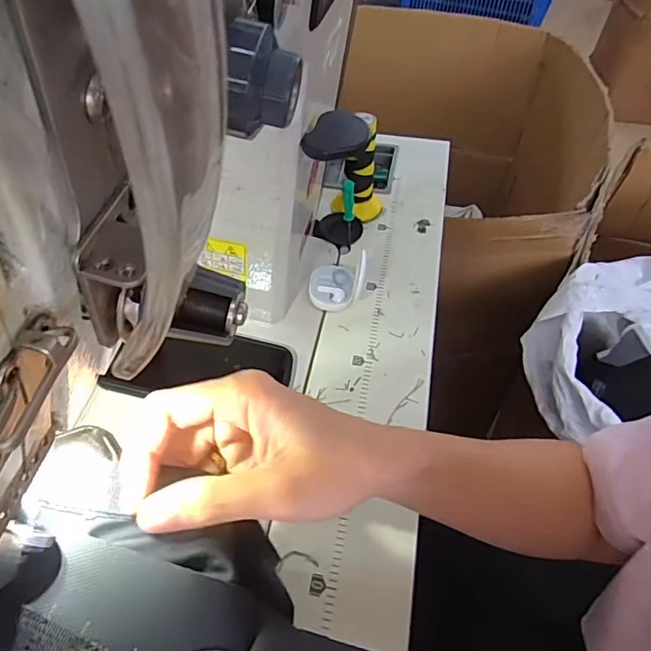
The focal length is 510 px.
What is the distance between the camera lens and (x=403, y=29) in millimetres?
1189

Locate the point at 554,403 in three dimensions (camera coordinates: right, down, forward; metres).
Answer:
(0.285, 0.096, 0.648)

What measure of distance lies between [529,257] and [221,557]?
68.4 centimetres

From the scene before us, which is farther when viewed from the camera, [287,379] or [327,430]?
[287,379]

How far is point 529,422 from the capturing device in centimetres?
104.6

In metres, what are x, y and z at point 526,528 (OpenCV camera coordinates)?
(0.135, 0.137, 0.352)

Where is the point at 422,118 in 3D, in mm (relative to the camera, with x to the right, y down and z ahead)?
(253, -541, 1319)

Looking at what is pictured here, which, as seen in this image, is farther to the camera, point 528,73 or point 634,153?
point 528,73

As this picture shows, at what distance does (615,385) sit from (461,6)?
240.5 centimetres

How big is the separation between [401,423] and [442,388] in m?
0.58

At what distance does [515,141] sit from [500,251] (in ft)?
2.33

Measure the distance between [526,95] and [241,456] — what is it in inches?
50.69

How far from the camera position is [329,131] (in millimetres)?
373

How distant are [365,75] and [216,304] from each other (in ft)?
4.24

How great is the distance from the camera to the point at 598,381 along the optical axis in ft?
2.57

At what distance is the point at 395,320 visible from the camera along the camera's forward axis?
529 mm

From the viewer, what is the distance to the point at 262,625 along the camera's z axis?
0.23 meters

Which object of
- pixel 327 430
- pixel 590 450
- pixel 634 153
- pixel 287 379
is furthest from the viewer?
pixel 634 153

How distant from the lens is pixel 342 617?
0.37 meters

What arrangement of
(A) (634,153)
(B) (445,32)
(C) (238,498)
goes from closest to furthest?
(C) (238,498)
(A) (634,153)
(B) (445,32)

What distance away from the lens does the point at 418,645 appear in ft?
1.73

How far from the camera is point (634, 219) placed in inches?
41.62

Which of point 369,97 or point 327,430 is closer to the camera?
point 327,430
